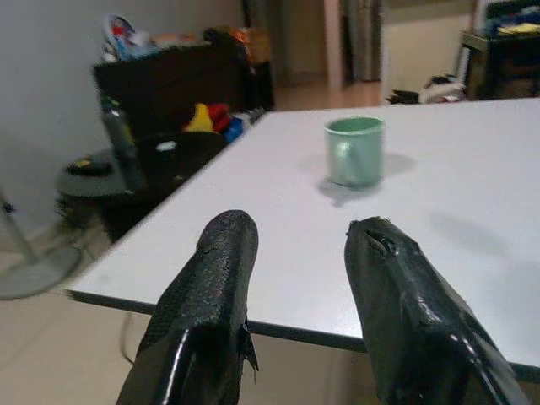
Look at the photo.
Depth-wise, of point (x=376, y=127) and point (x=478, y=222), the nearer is point (x=478, y=222).
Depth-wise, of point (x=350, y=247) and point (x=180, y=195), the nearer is point (x=350, y=247).
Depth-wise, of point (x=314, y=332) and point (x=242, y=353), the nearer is point (x=242, y=353).
